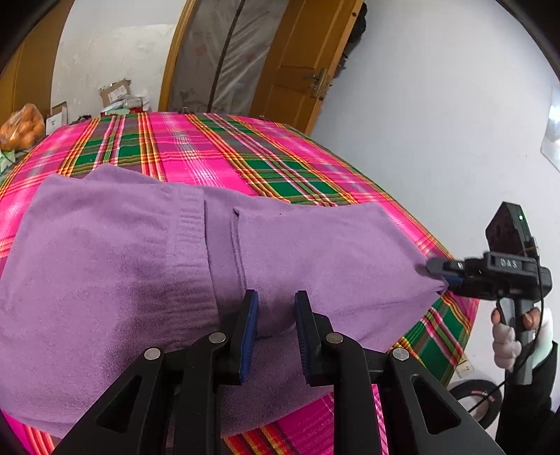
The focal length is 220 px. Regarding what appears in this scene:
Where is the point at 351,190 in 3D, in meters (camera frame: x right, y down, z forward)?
(0.129, -0.091, 0.364)

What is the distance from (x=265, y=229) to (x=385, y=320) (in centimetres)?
13.0

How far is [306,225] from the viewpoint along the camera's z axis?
0.669ft

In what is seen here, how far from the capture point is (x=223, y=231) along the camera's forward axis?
0.533ft

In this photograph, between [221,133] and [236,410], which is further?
[221,133]

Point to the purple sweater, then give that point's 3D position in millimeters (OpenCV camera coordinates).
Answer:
(116, 252), at (-103, 7, 108)

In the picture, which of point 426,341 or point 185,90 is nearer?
point 426,341

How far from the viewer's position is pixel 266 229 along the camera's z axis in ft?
0.593

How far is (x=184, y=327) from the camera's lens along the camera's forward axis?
9.9 cm

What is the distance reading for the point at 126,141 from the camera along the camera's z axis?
0.274 meters

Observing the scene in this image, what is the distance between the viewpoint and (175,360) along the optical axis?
0.066 metres

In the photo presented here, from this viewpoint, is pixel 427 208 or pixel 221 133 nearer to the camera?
pixel 221 133

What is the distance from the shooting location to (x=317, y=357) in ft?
0.235

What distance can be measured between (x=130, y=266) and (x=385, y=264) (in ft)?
0.724

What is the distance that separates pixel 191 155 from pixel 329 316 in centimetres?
28.9

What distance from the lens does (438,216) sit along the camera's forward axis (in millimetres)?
763

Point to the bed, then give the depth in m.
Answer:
(223, 146), 0.347 m

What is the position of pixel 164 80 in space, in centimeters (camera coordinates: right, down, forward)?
(-80.9, -113.4, 104.6)

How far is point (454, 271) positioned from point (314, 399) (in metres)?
0.189
